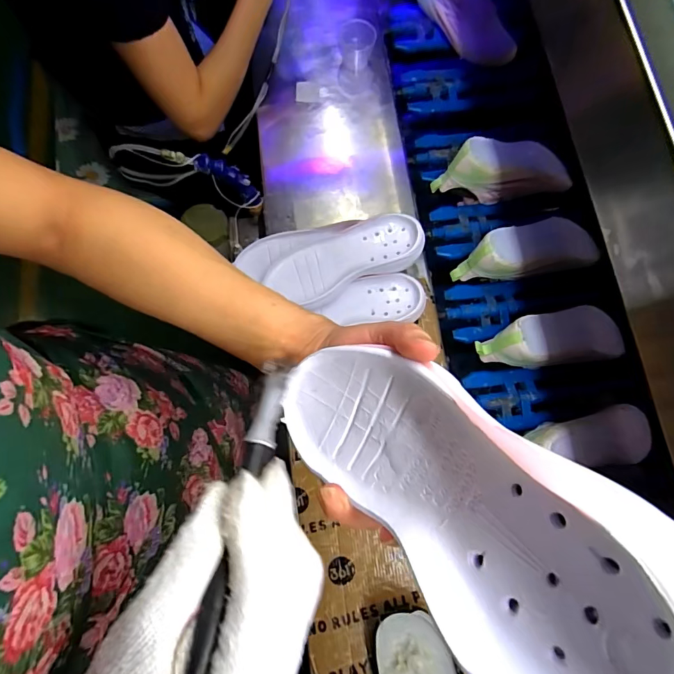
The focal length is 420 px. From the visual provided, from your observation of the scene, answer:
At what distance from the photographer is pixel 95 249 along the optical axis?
11.40 inches

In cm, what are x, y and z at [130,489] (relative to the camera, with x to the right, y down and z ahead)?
(-15.7, 11.6, 32.2)

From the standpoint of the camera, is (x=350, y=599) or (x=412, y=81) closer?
(x=350, y=599)

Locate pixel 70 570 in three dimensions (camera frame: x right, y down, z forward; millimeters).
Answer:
(-143, 126, 228)

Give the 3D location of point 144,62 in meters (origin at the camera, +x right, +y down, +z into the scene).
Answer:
(-0.252, -0.358, 0.553)

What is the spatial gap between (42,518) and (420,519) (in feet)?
0.582

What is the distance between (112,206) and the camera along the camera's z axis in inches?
11.78

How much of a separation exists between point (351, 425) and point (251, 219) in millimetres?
549

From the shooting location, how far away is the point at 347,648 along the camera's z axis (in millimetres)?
517

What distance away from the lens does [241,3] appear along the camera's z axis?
22.97 inches

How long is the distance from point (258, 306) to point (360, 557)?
1.307 ft

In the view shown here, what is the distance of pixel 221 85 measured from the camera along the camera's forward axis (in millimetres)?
631

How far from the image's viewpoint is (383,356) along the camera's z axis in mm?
229

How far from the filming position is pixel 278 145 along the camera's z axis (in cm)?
77.7

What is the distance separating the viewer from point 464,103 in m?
0.723

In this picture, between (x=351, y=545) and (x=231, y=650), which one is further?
(x=351, y=545)

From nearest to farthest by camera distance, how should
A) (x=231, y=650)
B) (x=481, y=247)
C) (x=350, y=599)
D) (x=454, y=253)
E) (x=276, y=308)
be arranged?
1. (x=231, y=650)
2. (x=276, y=308)
3. (x=350, y=599)
4. (x=481, y=247)
5. (x=454, y=253)

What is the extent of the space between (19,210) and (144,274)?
0.078m

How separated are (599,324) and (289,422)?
1.710ft

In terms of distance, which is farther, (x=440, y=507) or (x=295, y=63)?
(x=295, y=63)

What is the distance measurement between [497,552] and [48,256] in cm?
32.3

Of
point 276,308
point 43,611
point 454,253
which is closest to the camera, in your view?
point 43,611

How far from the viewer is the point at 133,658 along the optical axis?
17.7cm
